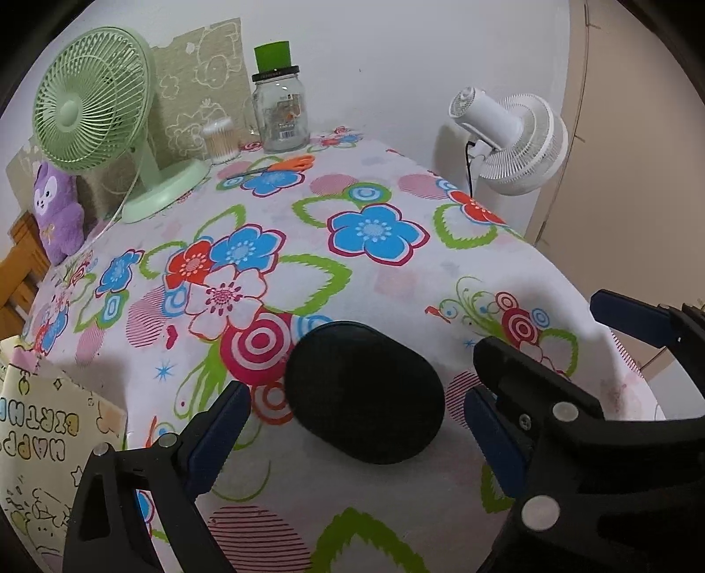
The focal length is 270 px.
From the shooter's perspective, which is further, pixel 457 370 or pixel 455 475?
pixel 457 370

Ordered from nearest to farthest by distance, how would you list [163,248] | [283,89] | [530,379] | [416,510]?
[530,379]
[416,510]
[163,248]
[283,89]

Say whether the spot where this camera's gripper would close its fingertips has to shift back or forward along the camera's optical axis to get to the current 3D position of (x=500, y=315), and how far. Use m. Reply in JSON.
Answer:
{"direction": "forward", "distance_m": 0.028}

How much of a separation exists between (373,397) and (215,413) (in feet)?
0.21

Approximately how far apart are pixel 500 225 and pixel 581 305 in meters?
0.11

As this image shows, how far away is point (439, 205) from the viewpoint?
0.783 ft

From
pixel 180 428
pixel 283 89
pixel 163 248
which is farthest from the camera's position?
pixel 283 89

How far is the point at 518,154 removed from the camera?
0.44 m

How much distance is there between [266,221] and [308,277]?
95 millimetres

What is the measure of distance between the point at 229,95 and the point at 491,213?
0.49 m

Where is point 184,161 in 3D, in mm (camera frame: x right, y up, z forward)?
(-304, 262, 361)

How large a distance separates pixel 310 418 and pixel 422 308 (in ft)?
0.31

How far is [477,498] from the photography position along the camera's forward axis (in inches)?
3.76

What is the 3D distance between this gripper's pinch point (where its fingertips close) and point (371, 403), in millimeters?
23

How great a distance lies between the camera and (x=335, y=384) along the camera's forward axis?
4.47 inches

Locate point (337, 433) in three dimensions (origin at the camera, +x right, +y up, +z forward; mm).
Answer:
(-8, -55, 110)

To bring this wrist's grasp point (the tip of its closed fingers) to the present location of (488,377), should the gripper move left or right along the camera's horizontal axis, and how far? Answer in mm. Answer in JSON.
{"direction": "right", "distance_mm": 47}

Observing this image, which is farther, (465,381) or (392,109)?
(392,109)

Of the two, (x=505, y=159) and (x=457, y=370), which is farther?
(x=505, y=159)

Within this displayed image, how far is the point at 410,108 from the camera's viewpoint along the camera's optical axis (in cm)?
50.9

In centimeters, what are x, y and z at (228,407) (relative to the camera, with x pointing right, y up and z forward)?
(-4.7, -3.7, 8.8)

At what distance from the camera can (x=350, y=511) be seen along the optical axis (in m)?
0.10

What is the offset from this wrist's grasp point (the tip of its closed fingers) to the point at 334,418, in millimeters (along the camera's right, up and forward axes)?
(-9, -13, -19)

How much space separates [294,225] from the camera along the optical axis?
229 mm

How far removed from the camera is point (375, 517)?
0.10 meters

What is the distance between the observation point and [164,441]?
6.3 centimetres

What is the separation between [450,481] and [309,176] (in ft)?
1.05
